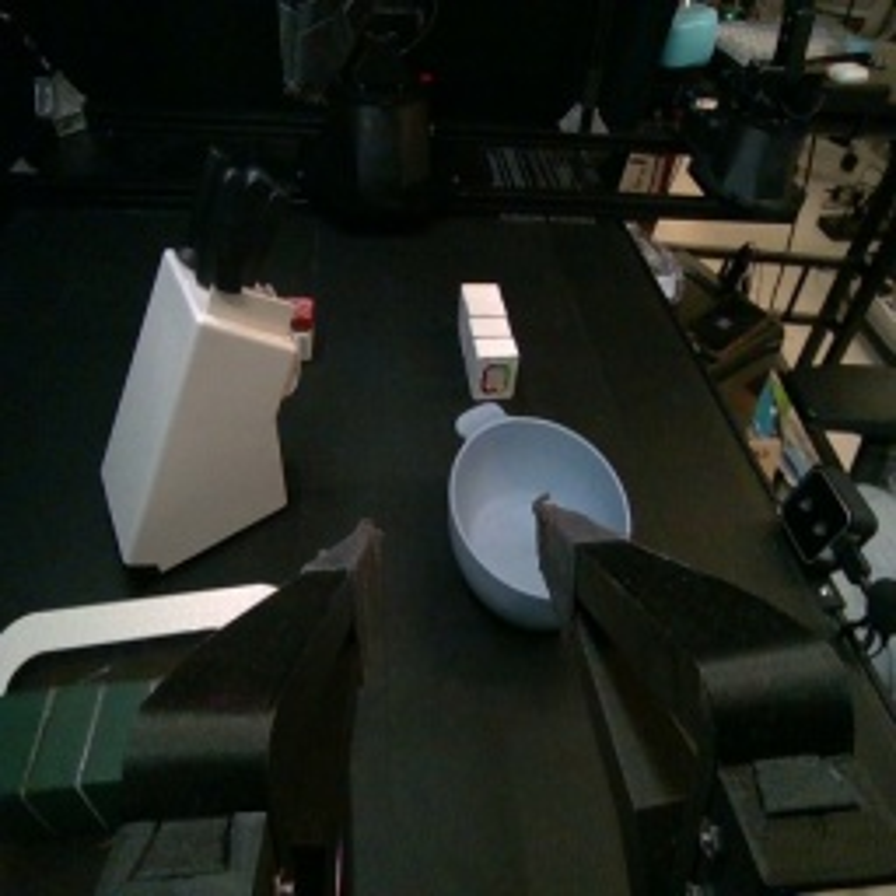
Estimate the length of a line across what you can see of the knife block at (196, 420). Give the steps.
Actual size: about 10.2 cm
Edge pixels: (124, 399), (279, 444)
Size in pixels = sqrt((279 - 124)^2 + (444 - 399)^2) = 161 px
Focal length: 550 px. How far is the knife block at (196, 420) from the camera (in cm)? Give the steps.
Depth = focal length * actual size / size in pixels = 550 * 10.2 / 161 = 34.8 cm
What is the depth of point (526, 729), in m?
0.324
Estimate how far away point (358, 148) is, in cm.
64.8
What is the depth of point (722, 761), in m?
0.072
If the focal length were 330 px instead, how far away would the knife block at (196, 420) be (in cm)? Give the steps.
Depth = focal length * actual size / size in pixels = 330 * 10.2 / 161 = 20.9 cm
